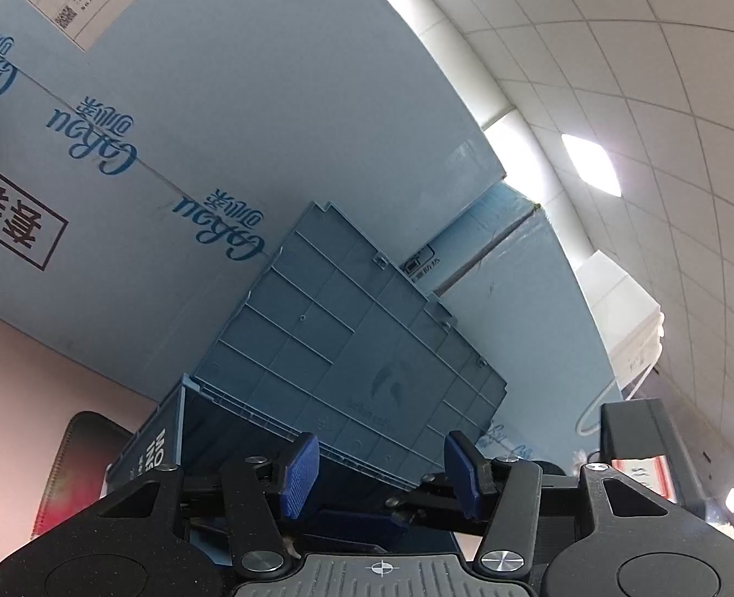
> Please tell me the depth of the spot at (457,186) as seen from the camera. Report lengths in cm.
22.9
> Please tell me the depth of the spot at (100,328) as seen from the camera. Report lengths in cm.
20.9
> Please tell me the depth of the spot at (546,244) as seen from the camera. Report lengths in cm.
24.3
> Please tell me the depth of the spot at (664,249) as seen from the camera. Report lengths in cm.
292.2
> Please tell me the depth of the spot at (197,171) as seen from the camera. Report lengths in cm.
18.3
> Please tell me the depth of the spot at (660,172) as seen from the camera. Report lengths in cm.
226.1
